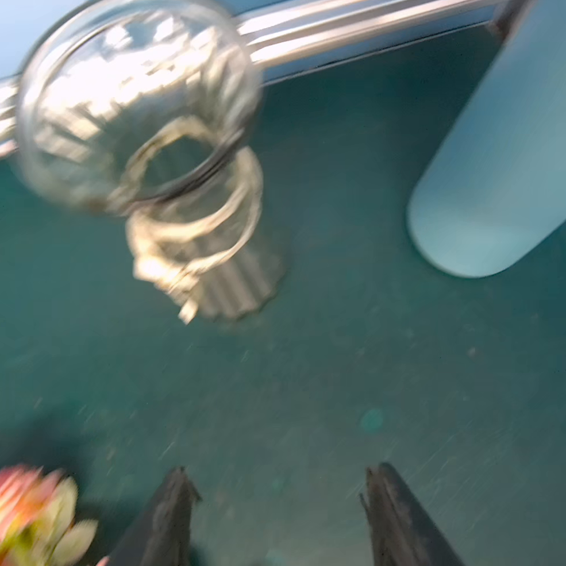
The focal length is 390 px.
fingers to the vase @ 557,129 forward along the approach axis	4.8 inches.
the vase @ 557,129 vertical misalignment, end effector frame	2.6 inches up.
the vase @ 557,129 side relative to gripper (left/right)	Right.
